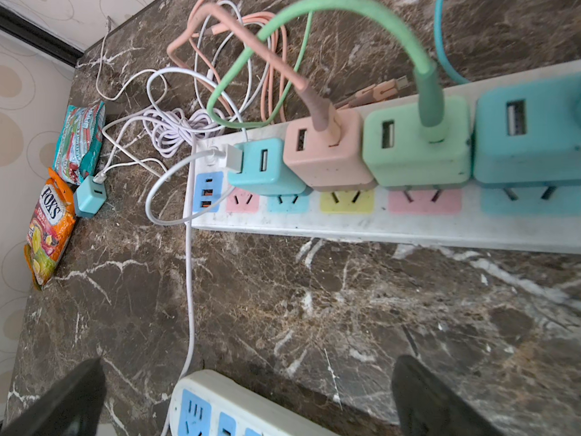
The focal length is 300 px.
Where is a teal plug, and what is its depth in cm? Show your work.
Pixel: (90, 195)
Edge pixels: (76, 214), (99, 183)
Apparent span = sqrt((99 - 76)**2 + (214 - 183)**2) = 39 px
True span ~ 5.3 cm
Depth = focal length * true span / apparent span = 300 * 5.3 / 39 = 40.8 cm
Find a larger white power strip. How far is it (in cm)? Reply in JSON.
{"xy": [566, 228], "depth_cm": 12.4}
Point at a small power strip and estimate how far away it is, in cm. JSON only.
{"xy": [235, 431], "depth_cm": 20.4}
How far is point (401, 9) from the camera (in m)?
0.21
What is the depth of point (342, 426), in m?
0.19
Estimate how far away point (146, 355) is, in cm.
32.1
